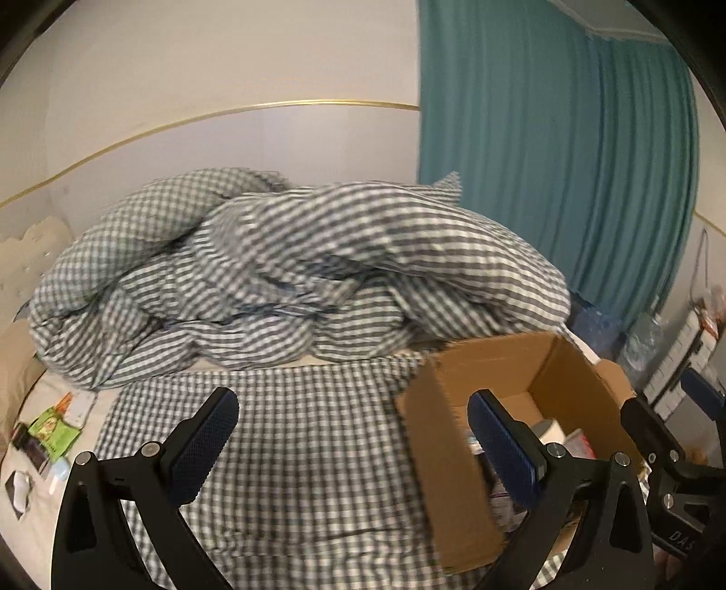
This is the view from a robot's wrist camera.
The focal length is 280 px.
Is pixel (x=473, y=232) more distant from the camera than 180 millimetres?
yes
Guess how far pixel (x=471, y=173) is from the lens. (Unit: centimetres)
I'd estimate 138.2 centimetres.
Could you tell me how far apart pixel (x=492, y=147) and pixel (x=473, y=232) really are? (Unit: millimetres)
Roughly 1407 millimetres in a straight line.
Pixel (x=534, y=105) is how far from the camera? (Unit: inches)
About 45.0 inches.
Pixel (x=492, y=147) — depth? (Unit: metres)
1.307 metres or so.
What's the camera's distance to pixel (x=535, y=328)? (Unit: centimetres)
About 40.0 centimetres.
